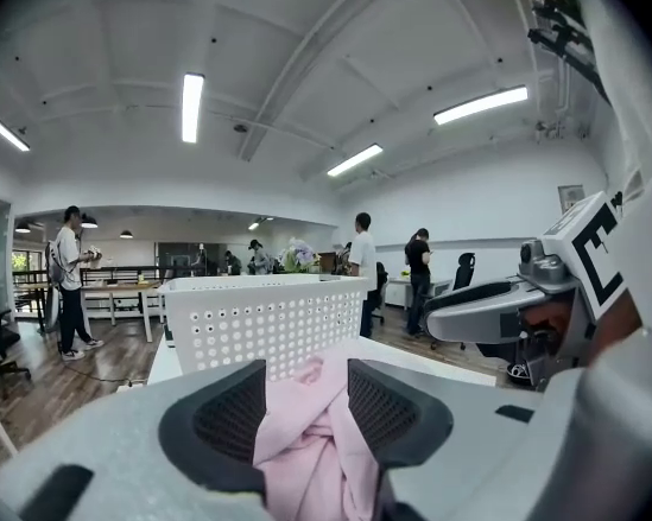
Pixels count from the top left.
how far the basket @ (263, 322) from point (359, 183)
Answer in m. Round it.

In the real scene, the basket @ (263, 322) and point (359, 183) are separated by 5.1 m, point to point.

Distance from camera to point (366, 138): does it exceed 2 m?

yes

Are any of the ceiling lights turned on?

Yes, several of the ceiling lights are on.

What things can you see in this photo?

There is a gripper with a pink cloth, a white basket, tables, chairs, flowers, several people and ceiling lights.

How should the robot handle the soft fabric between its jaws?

Keep a gentle but firm grip on the fabric and lift it slowly so that it doesn't slip or snag.

